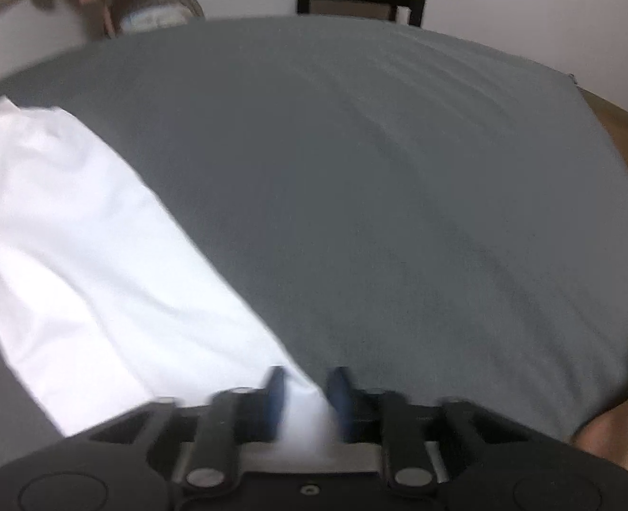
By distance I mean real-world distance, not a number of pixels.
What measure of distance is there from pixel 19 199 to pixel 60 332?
0.137 meters

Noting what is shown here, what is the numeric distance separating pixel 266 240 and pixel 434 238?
9.3 cm

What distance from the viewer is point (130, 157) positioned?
0.227 m

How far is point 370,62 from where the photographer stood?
0.303 meters

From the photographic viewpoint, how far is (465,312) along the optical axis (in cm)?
16.8

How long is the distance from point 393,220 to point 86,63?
0.429m

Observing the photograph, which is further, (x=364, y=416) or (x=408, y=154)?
(x=408, y=154)

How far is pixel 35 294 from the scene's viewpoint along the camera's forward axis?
0.530 feet

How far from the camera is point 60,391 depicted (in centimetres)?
13.7

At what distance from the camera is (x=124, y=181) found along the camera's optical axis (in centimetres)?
21.2

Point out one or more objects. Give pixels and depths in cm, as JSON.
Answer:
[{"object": "white sleeve", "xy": [81, 259], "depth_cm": 17.6}]

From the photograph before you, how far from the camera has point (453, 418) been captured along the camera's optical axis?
77mm

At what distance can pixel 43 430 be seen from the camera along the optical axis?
0.134 m

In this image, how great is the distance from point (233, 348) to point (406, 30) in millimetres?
406

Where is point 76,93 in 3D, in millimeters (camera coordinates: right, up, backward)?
(-251, 182, -293)

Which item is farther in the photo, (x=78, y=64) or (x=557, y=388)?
(x=78, y=64)

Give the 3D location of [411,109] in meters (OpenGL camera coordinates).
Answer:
(0.077, 0.118, -0.261)

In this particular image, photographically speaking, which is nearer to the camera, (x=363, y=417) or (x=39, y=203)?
(x=363, y=417)
